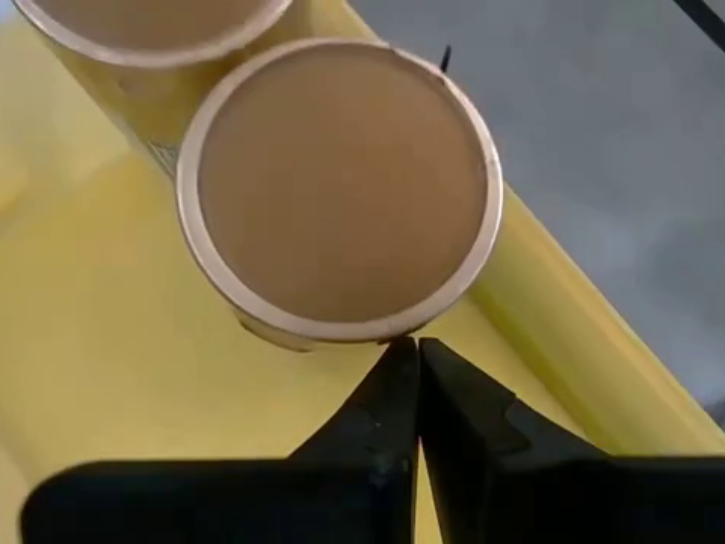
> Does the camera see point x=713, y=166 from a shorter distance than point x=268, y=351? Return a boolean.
False
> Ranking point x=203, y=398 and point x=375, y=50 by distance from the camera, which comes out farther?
Point x=203, y=398.
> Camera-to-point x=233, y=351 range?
18.9 centimeters.
